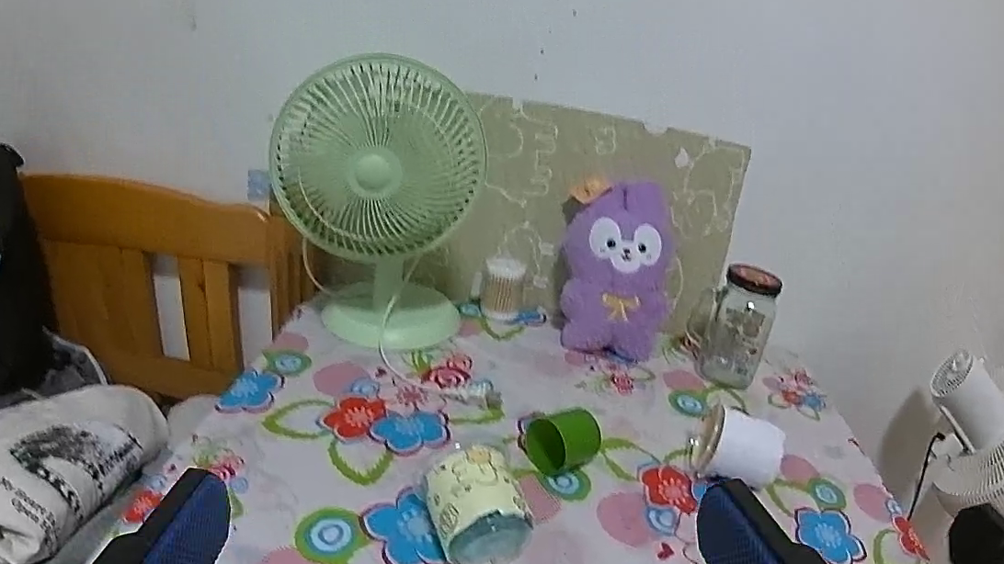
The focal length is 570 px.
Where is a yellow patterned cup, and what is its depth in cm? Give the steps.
Location: (477, 507)
Edge pixels: (433, 526), (521, 492)
Size in pixels = √((521 - 433)² + (526 - 492)²) = 94 px
Actual size ≈ 6.3 cm
Depth = focal length × actual size / size in pixels = 570 × 6.3 / 94 = 38.2 cm
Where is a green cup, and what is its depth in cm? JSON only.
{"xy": [564, 442], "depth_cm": 45.4}
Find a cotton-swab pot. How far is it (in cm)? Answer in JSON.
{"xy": [504, 287], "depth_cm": 73.6}
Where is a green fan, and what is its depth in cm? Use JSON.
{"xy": [375, 214], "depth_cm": 54.4}
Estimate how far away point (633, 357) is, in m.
0.682
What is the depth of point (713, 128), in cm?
66.3
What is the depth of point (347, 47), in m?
0.674
